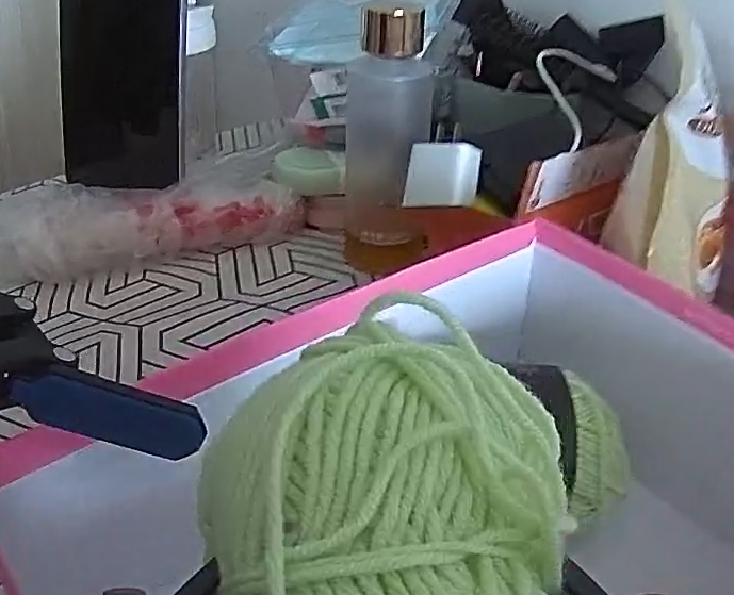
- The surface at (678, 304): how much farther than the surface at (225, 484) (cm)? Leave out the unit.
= 20.7
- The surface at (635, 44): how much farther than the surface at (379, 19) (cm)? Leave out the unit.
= 10.0
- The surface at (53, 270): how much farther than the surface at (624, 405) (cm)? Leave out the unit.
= 16.0
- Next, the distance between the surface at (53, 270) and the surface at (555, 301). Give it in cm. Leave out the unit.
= 34.2
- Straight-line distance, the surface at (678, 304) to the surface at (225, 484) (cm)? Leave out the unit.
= 26.0
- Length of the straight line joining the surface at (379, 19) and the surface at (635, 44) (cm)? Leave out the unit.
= 22.2
